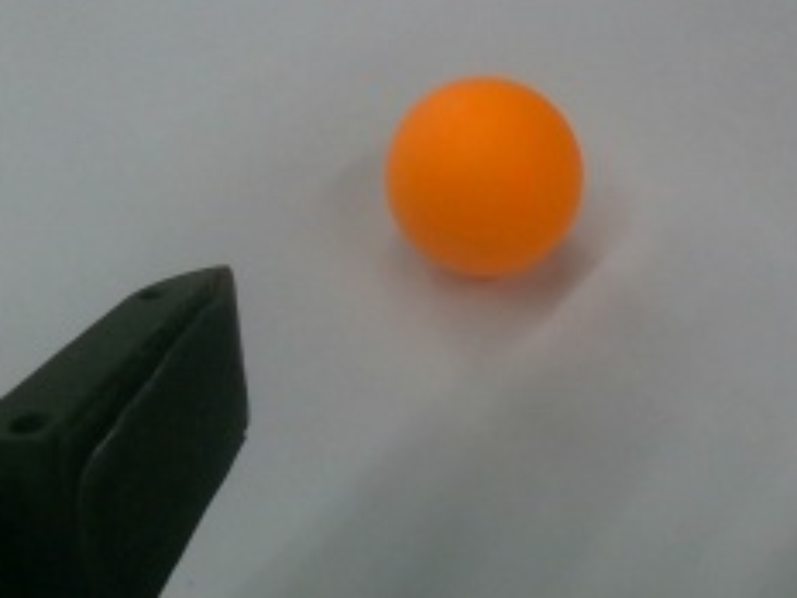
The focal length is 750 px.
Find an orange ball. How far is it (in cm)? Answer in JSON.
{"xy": [486, 173], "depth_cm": 13.6}
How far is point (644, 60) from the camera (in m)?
0.208
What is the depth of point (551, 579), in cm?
12.8
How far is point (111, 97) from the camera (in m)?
0.191
